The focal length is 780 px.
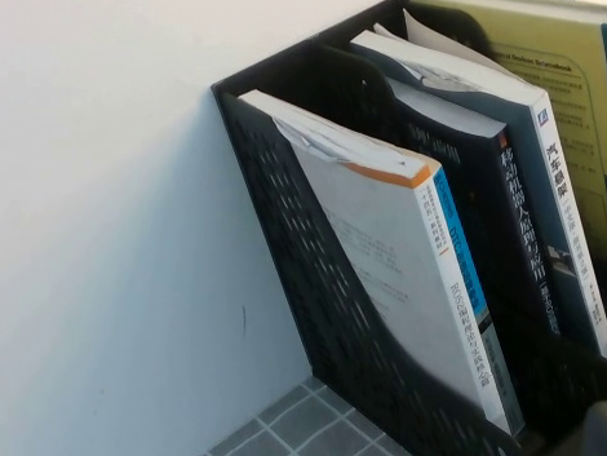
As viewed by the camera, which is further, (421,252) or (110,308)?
(110,308)

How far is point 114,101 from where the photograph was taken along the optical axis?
0.513m

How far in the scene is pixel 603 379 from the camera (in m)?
0.495

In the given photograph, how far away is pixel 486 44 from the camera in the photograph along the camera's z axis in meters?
0.554

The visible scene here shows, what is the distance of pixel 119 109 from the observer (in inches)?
20.35

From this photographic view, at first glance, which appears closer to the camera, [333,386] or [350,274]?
[350,274]

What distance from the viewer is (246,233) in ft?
1.969

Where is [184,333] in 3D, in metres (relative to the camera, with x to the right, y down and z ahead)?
(-0.091, 0.081, 0.595)

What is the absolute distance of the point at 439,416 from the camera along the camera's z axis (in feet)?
1.684

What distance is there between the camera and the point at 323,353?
2.097ft

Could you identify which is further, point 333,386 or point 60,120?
point 333,386

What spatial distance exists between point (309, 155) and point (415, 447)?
254mm

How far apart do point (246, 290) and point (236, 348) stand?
5.0 centimetres

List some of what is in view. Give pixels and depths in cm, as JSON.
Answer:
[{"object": "stand", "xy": [315, 278], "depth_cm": 56.3}]

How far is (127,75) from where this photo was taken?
0.514m

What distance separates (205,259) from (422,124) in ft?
0.656

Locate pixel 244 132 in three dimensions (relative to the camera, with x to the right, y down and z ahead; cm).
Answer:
(-3.9, -6.4, 52.9)

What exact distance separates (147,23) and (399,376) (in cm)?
28.6
